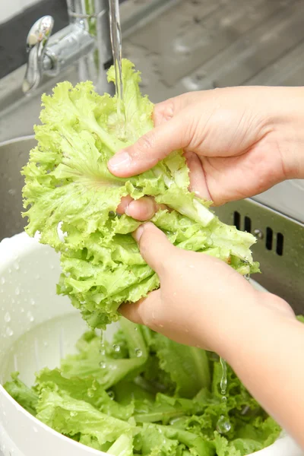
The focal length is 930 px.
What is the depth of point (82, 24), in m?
0.99
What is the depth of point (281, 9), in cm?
126.4
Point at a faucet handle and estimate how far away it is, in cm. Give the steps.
Pixel: (36, 52)
Opposite edges: (28, 93), (44, 16)
Size in pixels = sqrt((44 - 28)^2 + (93 - 16)^2) = 79 px
Physical size ≈ 8.0 cm
Depth = focal length * physical size / size in pixels = 930 * 8.0 / 79 = 94.2 cm
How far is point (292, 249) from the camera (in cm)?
92.3
